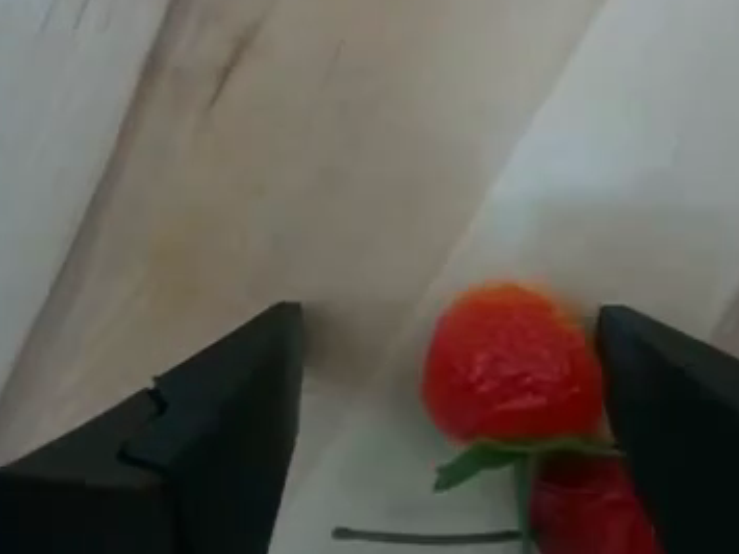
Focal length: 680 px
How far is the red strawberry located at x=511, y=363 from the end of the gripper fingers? 0.017 metres
